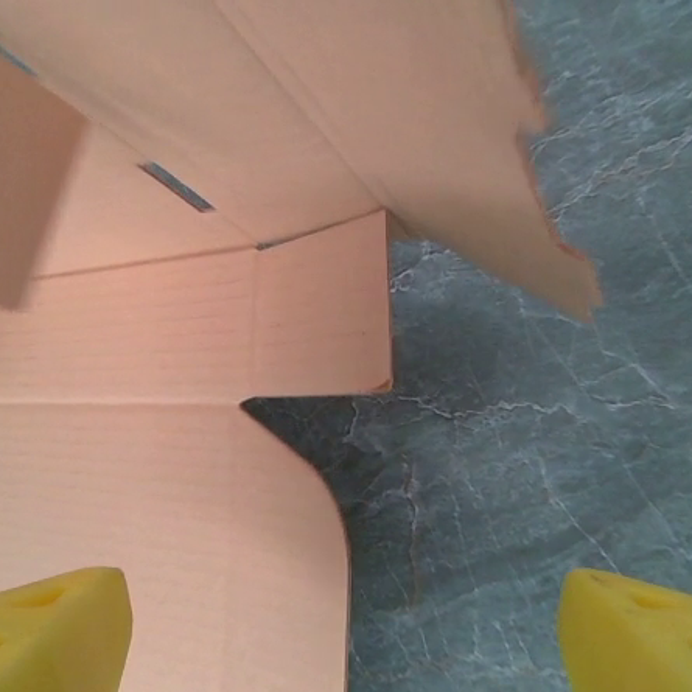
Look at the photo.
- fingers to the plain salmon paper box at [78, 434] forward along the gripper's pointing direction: 7.5 cm.
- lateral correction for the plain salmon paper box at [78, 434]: Left.
